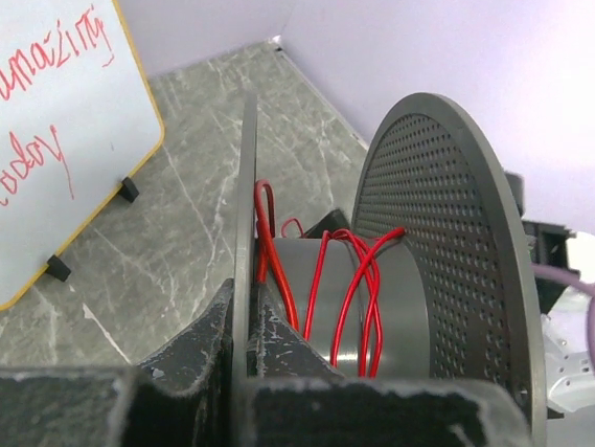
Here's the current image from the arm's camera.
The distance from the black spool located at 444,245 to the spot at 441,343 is 3 centimetres.
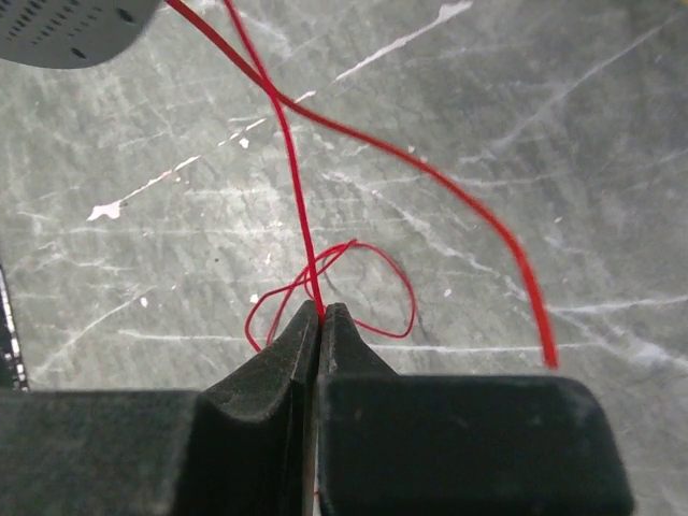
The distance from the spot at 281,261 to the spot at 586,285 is 19 centimetres.
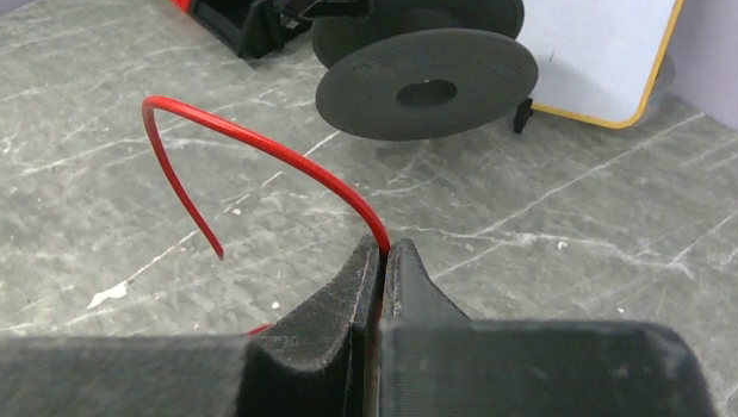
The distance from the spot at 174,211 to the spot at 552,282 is 37 centimetres.
